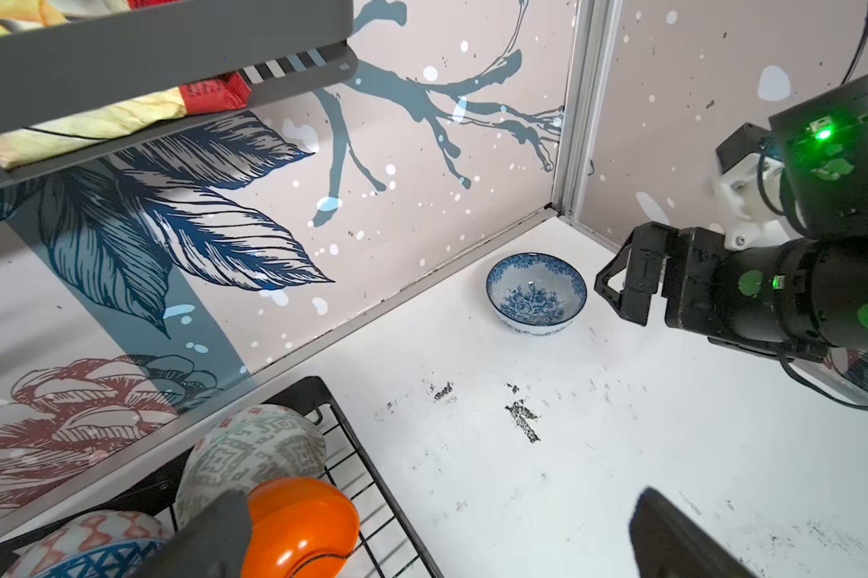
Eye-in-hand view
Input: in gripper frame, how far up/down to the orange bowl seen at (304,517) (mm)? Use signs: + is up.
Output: -194
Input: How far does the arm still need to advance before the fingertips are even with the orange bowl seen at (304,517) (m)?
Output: 0.127
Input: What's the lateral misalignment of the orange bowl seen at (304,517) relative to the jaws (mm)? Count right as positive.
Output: -99
